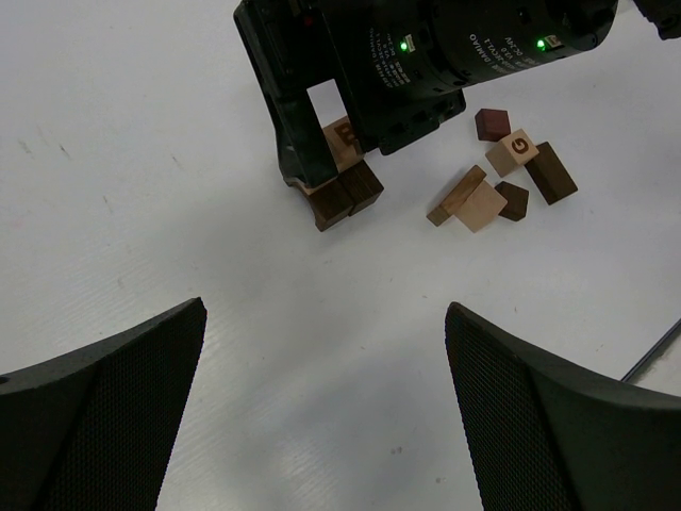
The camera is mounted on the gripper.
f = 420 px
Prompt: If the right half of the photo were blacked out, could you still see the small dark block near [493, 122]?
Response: no

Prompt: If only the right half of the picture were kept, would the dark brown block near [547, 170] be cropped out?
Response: no

